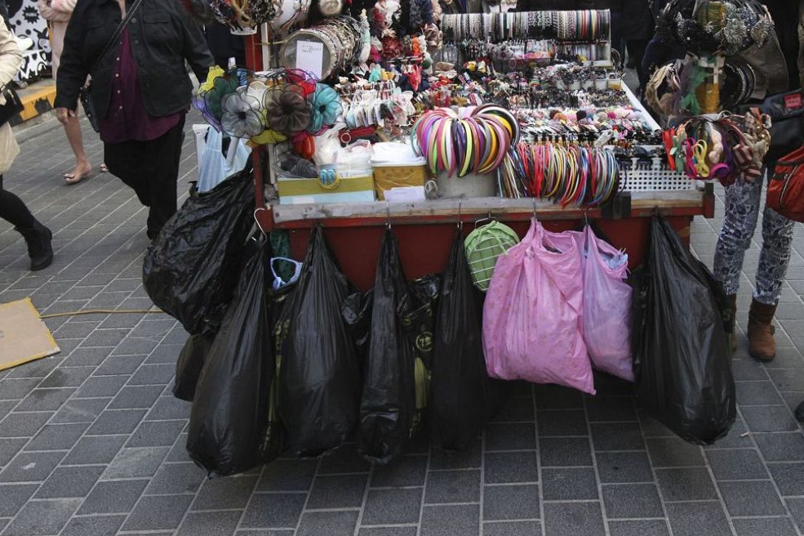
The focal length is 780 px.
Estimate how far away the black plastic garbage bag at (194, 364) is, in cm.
281.8
